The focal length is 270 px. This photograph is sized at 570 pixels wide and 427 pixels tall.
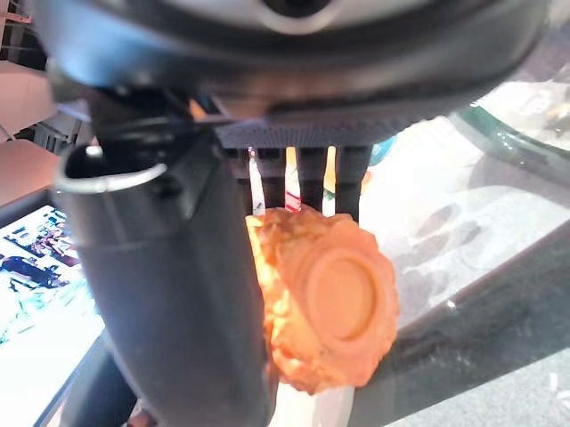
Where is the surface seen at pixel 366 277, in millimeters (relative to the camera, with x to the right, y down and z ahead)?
(34, 23, 111)

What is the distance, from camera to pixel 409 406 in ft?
0.732

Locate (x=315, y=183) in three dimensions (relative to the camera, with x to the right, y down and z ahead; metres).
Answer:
(0.017, -0.020, 0.142)

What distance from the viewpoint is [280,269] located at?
0.337 ft

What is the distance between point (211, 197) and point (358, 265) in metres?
0.074

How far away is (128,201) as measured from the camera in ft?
0.155

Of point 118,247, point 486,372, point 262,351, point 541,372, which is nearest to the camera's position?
point 118,247

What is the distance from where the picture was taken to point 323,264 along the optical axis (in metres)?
0.103

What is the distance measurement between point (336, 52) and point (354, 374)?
0.107m

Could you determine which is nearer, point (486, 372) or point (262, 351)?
point (262, 351)

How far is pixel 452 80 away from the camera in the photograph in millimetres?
48

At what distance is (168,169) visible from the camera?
49 mm

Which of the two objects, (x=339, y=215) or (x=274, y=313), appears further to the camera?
(x=339, y=215)

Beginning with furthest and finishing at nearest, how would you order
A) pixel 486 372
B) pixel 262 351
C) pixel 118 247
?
pixel 486 372, pixel 262 351, pixel 118 247

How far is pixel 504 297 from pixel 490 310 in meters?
0.014

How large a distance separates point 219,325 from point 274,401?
5.2cm

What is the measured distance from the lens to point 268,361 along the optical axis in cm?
9.0

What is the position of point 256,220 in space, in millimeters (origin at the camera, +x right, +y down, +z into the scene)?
(-12, -1, 120)

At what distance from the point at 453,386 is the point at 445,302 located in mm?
71

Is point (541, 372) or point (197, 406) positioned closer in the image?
point (197, 406)

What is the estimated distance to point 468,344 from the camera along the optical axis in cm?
21.0

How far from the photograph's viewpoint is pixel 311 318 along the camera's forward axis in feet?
0.318
